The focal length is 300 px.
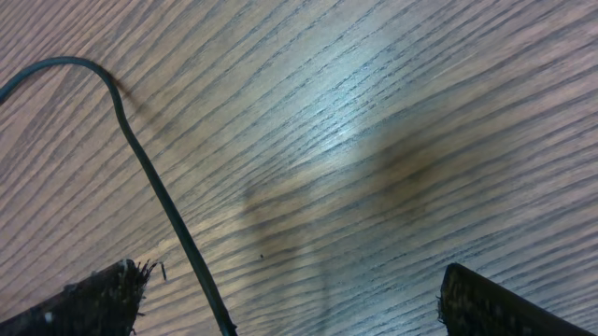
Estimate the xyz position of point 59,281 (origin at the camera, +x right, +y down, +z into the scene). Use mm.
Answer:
(-162, 79, 206)

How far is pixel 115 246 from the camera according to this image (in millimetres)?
189

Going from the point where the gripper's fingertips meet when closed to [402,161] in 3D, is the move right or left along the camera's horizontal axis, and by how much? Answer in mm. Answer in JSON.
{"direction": "right", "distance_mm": 49}

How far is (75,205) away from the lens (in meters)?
0.194

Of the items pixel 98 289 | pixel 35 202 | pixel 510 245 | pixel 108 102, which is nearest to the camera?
pixel 98 289

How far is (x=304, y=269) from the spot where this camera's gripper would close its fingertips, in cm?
6.6

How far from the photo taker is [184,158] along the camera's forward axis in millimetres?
169

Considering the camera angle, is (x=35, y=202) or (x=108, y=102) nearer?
(x=108, y=102)

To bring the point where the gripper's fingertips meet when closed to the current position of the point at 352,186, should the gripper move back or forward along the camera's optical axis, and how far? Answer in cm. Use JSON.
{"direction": "forward", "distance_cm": 5.1}

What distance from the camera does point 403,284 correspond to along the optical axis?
0.145 m

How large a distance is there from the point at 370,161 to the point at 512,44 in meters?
0.074

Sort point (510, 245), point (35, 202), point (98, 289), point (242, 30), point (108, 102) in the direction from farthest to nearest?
point (35, 202)
point (108, 102)
point (242, 30)
point (510, 245)
point (98, 289)

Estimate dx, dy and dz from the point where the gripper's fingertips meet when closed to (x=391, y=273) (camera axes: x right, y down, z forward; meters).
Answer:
(0.046, 0.017, 0.051)

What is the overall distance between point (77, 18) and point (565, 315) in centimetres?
29.1

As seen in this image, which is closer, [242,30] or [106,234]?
[242,30]

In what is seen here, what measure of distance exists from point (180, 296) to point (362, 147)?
137mm

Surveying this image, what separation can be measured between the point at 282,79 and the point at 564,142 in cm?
12.3

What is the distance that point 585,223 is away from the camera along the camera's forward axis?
0.123 m

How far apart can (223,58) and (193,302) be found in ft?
0.461

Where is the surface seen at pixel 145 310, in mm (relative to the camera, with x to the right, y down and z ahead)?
(-95, 90, 189)

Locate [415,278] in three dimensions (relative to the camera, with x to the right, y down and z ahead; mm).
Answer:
(57, 53, 143)

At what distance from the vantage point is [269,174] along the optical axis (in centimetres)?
15.6

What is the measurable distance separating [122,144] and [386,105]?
0.492 ft

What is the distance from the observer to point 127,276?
0.084 m

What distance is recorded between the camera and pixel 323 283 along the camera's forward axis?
15.6 centimetres

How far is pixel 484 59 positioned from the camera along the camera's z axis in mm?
126

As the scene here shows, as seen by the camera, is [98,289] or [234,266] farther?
[234,266]
